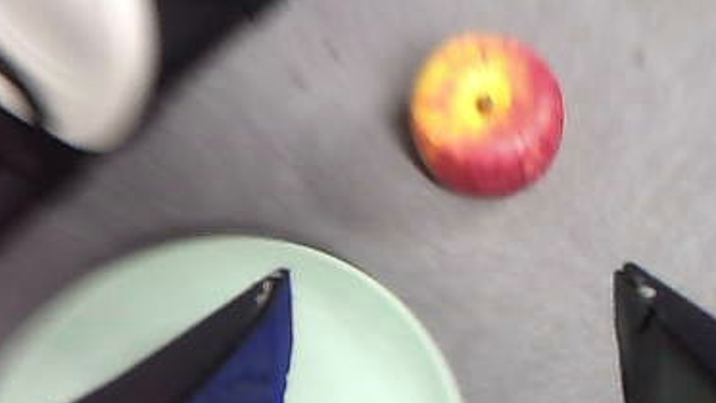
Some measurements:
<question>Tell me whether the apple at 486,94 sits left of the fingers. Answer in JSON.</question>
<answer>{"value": false}</answer>
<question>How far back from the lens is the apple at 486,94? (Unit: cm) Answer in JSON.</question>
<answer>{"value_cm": 38.2}</answer>
